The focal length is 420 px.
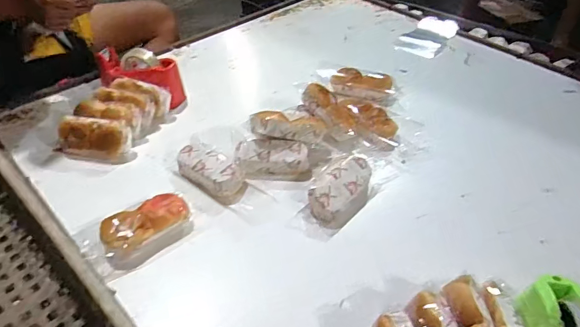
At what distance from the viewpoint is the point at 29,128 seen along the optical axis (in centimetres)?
90.8

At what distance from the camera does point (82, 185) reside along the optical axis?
792 mm

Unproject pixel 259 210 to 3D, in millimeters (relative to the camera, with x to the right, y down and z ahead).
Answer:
(-53, 82, 747)

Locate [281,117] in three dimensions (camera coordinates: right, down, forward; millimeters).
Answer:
(-16, -91, 810)

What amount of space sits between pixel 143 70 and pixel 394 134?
0.59 m

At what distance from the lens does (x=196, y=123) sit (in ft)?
2.94

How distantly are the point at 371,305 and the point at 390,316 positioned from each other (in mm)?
76

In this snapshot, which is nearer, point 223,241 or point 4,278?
point 4,278

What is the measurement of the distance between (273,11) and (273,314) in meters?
1.09

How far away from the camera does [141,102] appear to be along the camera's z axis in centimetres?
88.0

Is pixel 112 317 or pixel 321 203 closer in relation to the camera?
pixel 112 317

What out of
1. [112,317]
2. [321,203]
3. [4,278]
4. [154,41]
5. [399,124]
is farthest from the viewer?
[154,41]

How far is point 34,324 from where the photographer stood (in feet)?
1.70

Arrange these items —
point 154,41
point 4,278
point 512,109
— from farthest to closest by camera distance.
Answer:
1. point 154,41
2. point 512,109
3. point 4,278

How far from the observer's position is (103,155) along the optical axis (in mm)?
841

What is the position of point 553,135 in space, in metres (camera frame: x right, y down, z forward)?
(0.590, -0.063, 0.928)

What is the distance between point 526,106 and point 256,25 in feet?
2.71

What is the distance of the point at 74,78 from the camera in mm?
1052

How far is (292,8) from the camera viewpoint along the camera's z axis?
142.2cm

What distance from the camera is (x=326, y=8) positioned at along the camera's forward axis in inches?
56.89

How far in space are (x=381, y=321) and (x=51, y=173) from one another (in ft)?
2.16

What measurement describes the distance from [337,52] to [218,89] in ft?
1.39

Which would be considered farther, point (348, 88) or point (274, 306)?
point (348, 88)
